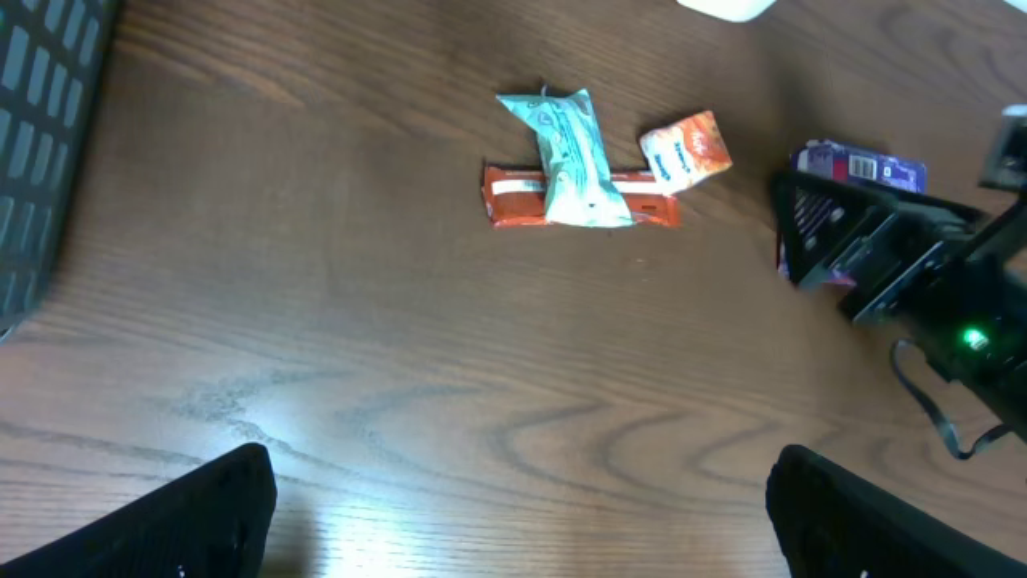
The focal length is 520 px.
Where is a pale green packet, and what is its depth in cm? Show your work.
Pixel: (586, 203)
Edge pixels: (543, 95), (588, 225)
Size in pixels = √((588 - 543)² + (225 - 95)²) = 138 px
Physical size ≈ 10.4 cm
Distance = focal length × physical size / size in pixels = 520 × 10.4 / 138 = 39.2 cm
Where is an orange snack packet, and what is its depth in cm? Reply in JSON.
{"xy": [511, 187], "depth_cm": 40.1}
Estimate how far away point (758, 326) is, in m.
0.502
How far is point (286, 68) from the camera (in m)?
0.367
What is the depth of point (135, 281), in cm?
34.0
